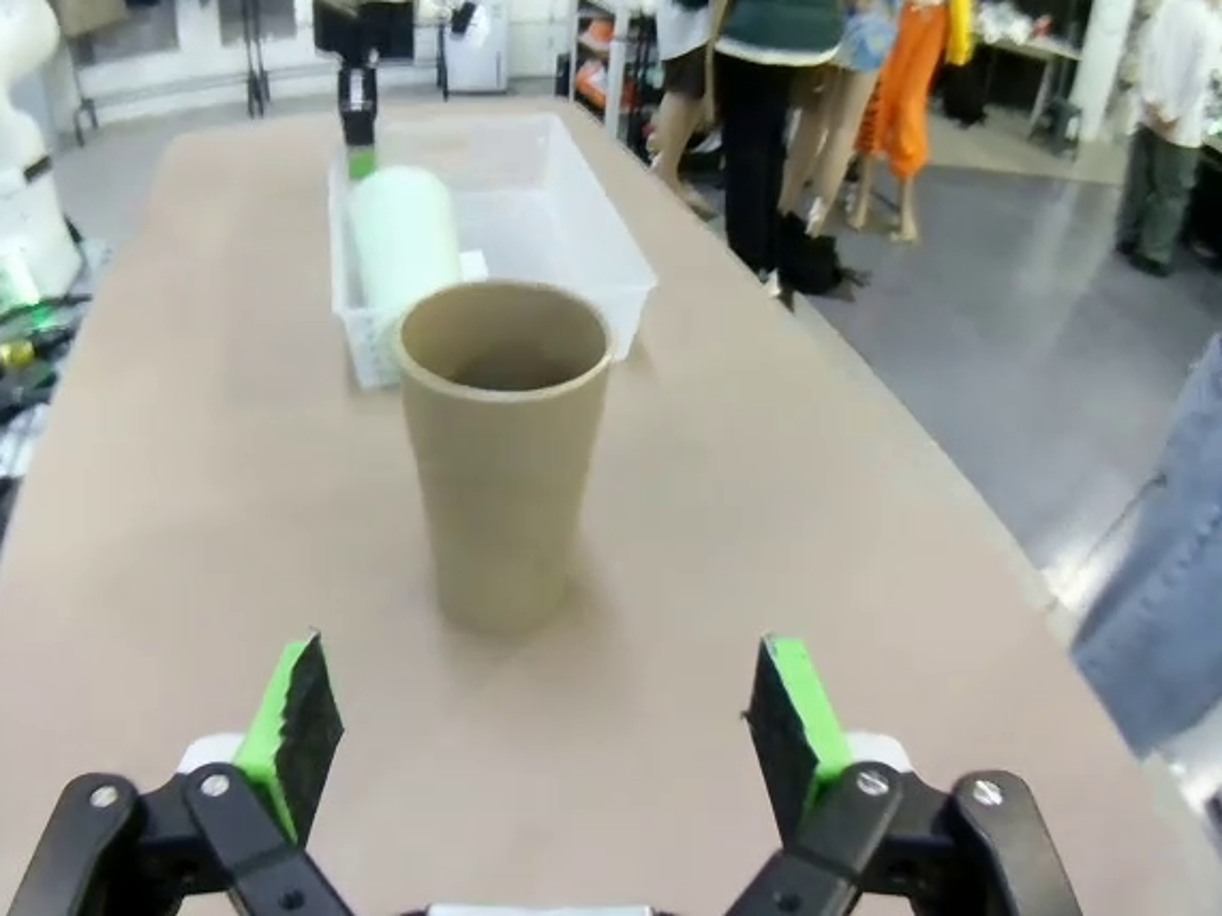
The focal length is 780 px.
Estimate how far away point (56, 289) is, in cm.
83.8
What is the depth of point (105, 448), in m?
0.47
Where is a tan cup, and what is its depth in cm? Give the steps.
Location: (506, 360)
Endpoints: (503, 283), (503, 632)
Size in the image = 632 - 283 = 349 px
Physical size ≈ 16.8 cm
Depth = focal length * physical size / size in the image = 780 * 16.8 / 349 = 37.5 cm
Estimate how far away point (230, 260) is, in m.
0.67
